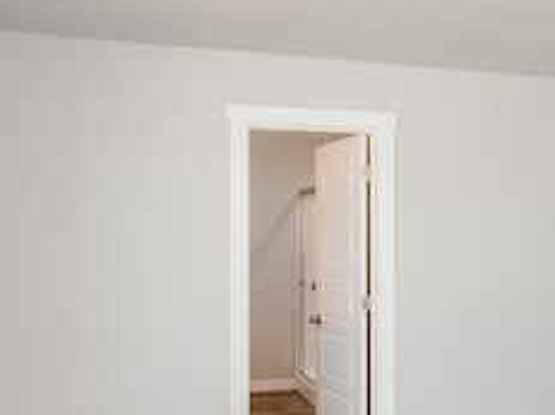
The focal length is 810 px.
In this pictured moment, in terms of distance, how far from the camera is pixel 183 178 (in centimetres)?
409

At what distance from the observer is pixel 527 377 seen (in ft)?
14.7

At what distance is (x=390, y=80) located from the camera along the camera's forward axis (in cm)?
437

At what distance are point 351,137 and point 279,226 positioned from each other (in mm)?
3145

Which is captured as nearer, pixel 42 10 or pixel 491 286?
pixel 42 10

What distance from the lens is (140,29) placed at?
3.81 m

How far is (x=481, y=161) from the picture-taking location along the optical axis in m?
4.48

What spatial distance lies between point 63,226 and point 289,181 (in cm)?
392

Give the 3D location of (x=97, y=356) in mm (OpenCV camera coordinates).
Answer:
(-846, 714, 3974)

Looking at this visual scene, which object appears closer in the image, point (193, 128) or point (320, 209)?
point (193, 128)

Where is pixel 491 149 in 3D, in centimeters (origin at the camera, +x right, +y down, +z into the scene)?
(122, -33, 450)

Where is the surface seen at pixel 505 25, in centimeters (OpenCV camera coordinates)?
(101, -81, 351)

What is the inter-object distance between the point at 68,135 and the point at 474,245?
2.21m

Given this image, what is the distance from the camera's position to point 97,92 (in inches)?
158

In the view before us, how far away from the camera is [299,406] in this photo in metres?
6.90

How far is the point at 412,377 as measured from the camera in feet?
14.3

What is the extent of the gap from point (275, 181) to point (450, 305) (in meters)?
3.49

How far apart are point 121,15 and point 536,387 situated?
118 inches

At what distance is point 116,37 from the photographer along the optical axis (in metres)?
3.96

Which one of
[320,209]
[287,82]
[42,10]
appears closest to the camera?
[42,10]

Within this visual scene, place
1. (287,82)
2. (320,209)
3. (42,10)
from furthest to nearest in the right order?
(320,209)
(287,82)
(42,10)

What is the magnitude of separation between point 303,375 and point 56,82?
14.0 ft
